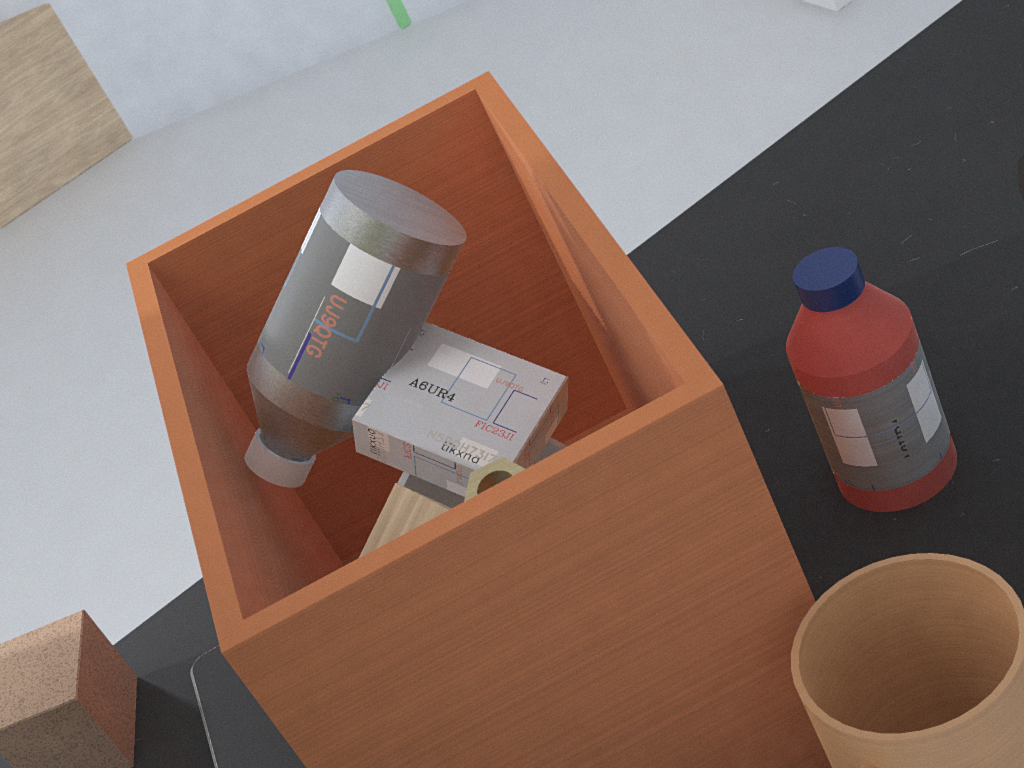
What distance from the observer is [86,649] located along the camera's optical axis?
0.940m

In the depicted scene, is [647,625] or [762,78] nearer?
[647,625]

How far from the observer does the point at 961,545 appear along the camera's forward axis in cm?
83.3

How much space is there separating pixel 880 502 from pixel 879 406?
6.2cm

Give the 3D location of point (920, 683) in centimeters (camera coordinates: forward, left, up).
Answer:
(73.3, -16.7, -12.2)

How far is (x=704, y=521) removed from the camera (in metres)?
0.665

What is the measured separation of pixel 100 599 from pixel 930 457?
183.9 cm

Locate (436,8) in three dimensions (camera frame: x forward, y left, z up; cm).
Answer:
(346.9, 14.6, 72.4)

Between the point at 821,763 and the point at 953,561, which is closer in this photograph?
the point at 953,561

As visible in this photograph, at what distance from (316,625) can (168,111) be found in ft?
9.995

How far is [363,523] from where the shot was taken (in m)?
0.984

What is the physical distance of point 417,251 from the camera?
0.757 meters

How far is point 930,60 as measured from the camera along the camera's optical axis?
44.92 inches

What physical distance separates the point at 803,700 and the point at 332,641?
0.173m

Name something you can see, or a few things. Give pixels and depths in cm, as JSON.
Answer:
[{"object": "bottle", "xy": [867, 386], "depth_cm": 81.6}]

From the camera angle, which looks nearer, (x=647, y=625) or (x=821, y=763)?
(x=647, y=625)

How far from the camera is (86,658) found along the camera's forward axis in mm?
935

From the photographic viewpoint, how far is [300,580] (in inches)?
32.13
